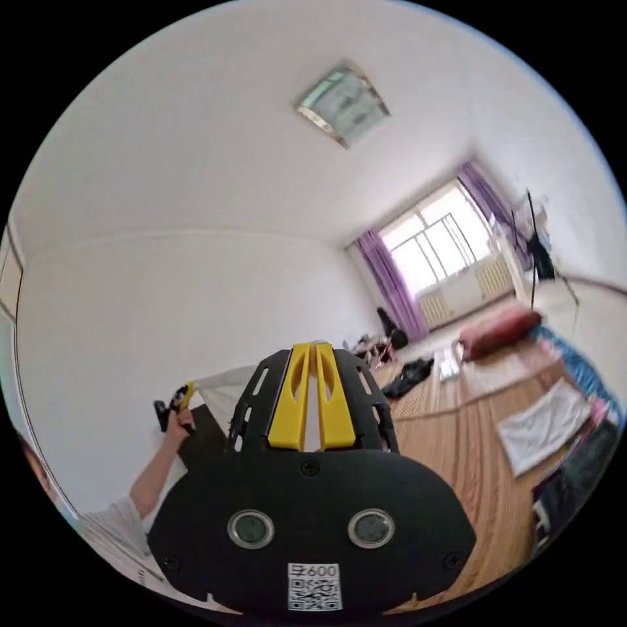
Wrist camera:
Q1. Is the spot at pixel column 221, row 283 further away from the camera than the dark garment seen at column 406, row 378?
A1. yes

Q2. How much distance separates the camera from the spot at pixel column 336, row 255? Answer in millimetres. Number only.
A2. 4021

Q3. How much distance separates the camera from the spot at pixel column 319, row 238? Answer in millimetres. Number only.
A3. 3618

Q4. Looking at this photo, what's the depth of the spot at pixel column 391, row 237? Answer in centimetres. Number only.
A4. 376.0

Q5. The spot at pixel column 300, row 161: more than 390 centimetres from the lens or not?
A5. no

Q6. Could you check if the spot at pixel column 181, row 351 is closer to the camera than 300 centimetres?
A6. yes

